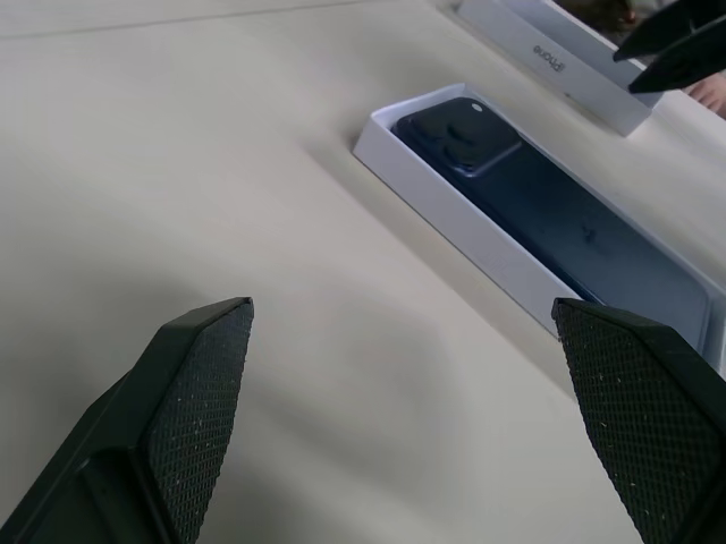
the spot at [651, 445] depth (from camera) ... 0.067 metres
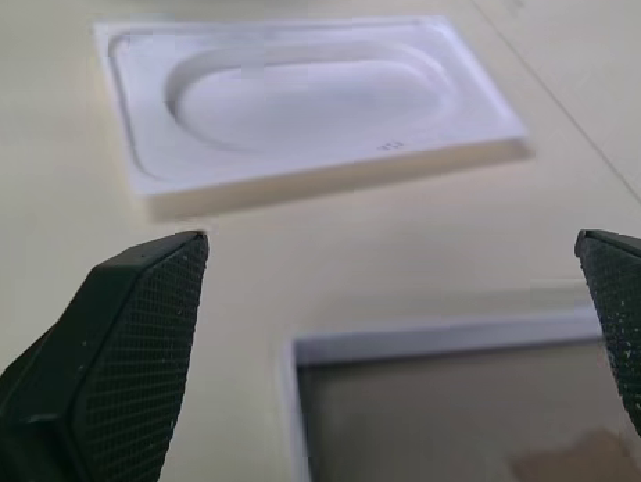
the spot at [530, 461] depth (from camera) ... 0.163 metres
